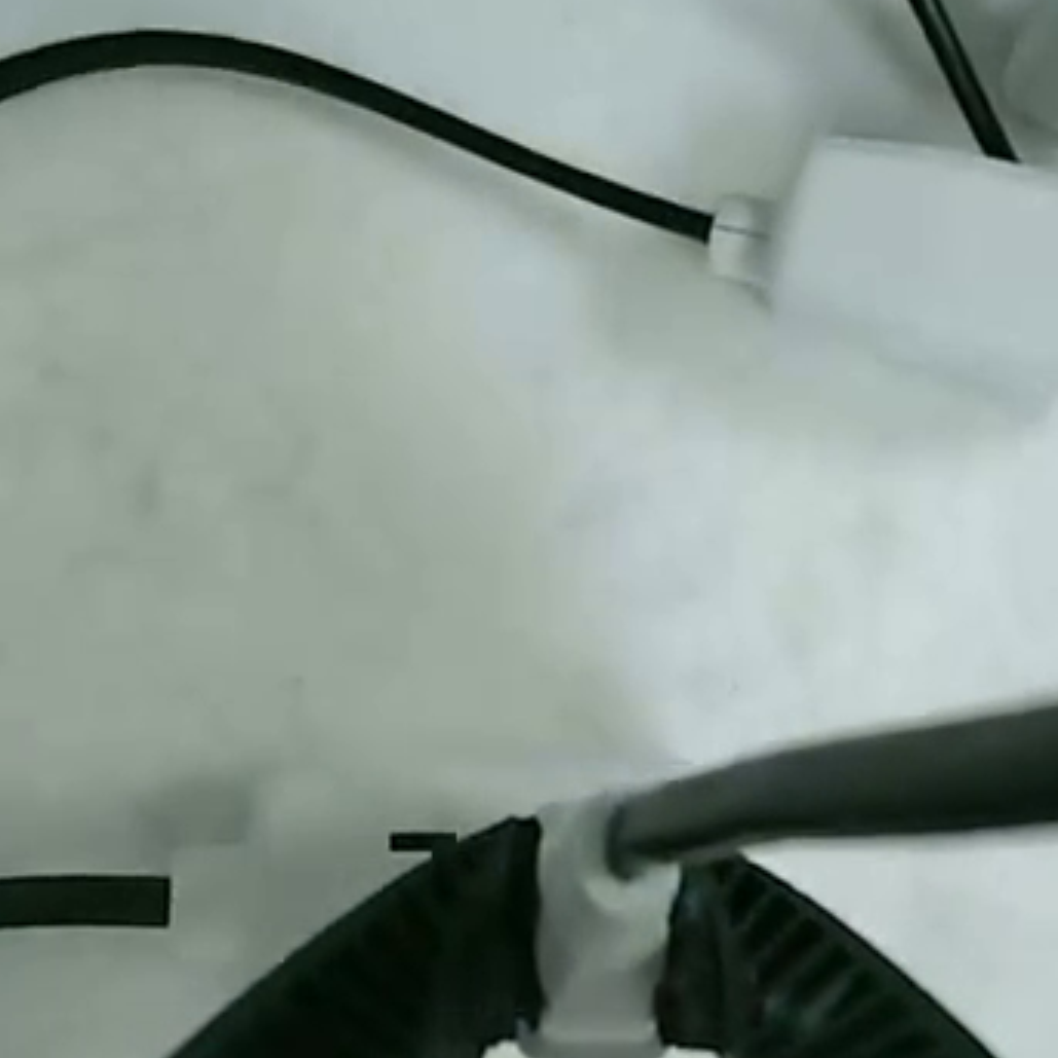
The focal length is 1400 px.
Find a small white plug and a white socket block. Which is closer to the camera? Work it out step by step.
Small white plug: pixel (593, 979), depth: about 12.4 cm
White socket block: pixel (985, 269), depth: about 14.9 cm
Compare the depths: 12.4 < 14.9
Closer: small white plug
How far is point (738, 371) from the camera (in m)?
0.179
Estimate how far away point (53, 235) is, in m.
0.173
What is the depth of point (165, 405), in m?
0.172
